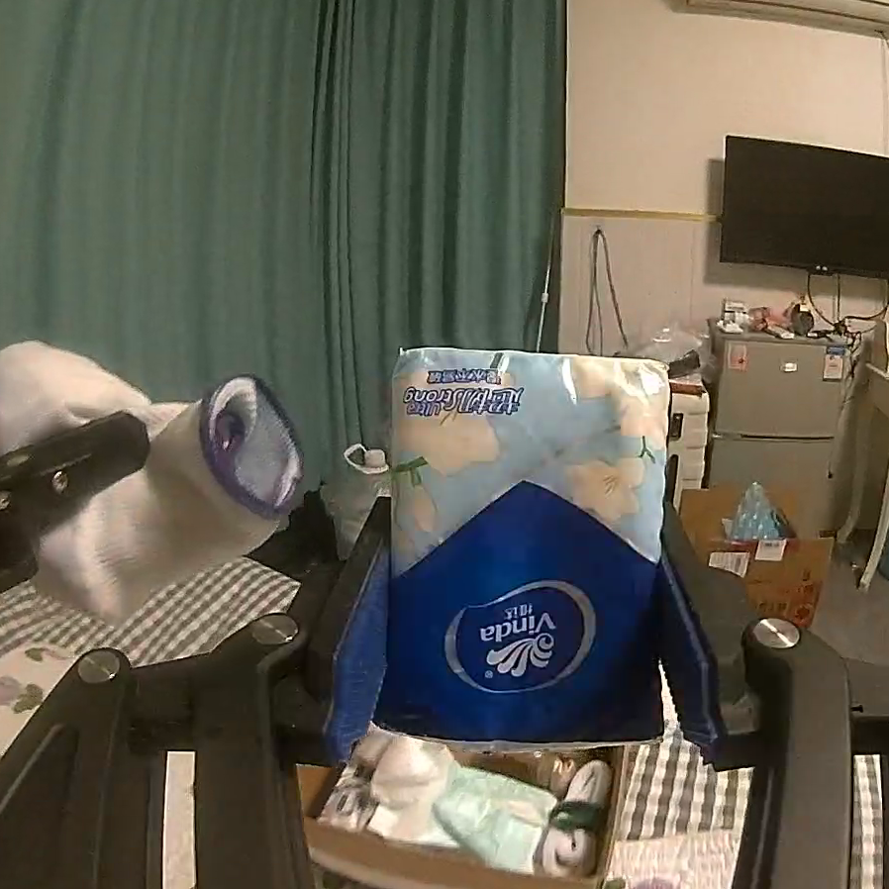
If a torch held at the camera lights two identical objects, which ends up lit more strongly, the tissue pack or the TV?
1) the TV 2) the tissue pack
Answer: 2
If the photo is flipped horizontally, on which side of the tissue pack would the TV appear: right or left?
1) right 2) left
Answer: 2
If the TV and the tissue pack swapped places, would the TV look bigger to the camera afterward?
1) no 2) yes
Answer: 2
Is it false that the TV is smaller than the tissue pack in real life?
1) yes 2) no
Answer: 1
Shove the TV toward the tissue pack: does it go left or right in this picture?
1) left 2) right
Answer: 1
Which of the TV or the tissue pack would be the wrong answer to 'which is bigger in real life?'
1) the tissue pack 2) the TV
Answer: 1
